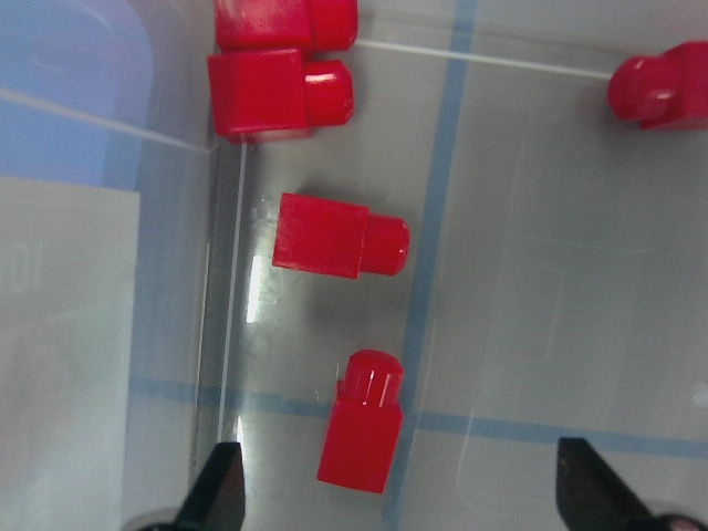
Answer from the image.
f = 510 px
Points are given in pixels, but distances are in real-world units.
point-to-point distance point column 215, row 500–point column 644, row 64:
233 mm.
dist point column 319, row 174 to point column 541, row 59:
119 mm.
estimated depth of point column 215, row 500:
117 mm.
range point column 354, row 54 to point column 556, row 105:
100 mm.
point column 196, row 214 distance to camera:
236 mm.
